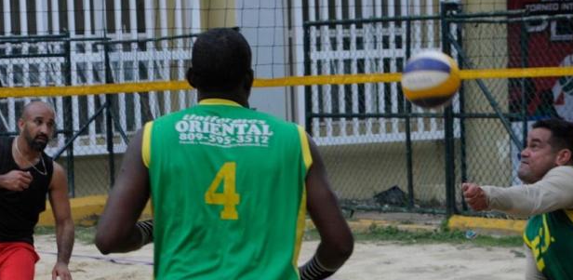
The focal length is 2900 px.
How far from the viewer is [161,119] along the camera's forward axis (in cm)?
841

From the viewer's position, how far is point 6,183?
14721mm

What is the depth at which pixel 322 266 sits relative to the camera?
29.1 feet

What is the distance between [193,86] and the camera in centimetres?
878

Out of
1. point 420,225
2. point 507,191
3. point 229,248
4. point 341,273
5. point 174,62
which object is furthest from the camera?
point 174,62

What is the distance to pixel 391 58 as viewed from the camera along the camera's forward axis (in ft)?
110

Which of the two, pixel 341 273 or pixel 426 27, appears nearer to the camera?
pixel 341 273

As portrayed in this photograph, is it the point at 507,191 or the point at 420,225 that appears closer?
the point at 507,191

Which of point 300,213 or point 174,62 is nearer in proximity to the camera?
point 300,213

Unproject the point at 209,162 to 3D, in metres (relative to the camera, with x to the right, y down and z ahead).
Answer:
(-0.22, 0.06, 8.28)

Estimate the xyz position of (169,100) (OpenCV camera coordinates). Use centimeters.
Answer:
(-132, -45, 3268)

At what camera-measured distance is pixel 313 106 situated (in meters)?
33.1

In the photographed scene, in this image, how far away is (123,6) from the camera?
33.2 meters

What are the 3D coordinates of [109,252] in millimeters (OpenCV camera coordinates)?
(-527, 335, 8622)

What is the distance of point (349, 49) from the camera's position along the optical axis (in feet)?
110

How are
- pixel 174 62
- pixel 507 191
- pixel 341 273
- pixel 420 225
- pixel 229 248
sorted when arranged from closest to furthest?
pixel 229 248
pixel 507 191
pixel 341 273
pixel 420 225
pixel 174 62

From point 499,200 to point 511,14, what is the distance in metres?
16.0

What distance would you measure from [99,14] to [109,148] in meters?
2.91

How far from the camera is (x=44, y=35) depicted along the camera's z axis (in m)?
29.8

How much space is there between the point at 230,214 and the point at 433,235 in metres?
18.3

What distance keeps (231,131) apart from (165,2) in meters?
25.1

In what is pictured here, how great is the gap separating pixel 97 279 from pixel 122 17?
1103cm

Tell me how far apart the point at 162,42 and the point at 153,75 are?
88 centimetres
